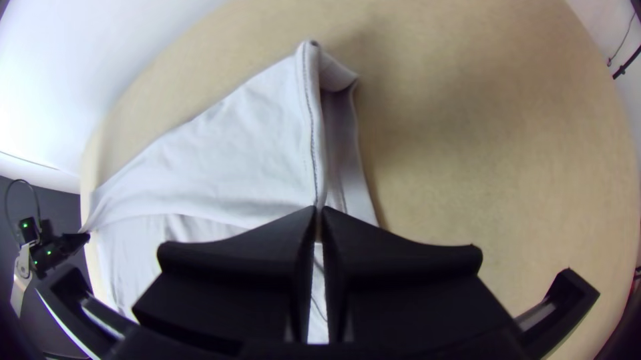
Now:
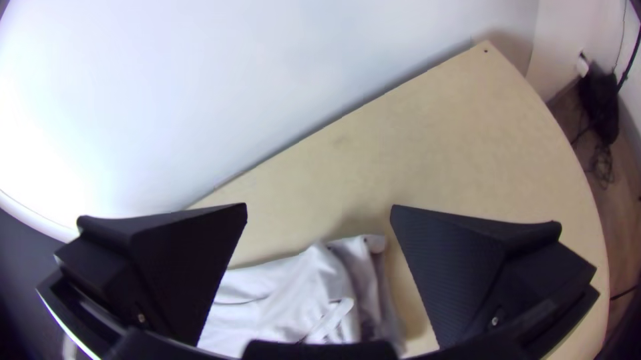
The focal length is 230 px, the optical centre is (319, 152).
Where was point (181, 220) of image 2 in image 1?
on the gripper
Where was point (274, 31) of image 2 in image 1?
out of view
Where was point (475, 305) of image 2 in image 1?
on the gripper
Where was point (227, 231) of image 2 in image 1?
on the gripper
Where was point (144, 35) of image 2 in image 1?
out of view
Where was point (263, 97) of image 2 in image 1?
out of view
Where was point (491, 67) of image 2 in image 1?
out of view
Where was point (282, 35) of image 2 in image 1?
out of view
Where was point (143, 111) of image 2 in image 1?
out of view
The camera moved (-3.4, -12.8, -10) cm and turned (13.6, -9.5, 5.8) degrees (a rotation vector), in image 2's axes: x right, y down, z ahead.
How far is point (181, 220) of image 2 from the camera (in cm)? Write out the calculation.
Same point in image 1: it moves with the camera, so can't triangulate
Depth ≈ 5.8 cm
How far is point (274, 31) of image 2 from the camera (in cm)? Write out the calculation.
Same point in image 1: out of view, so can't triangulate
Depth ≈ 26.2 cm
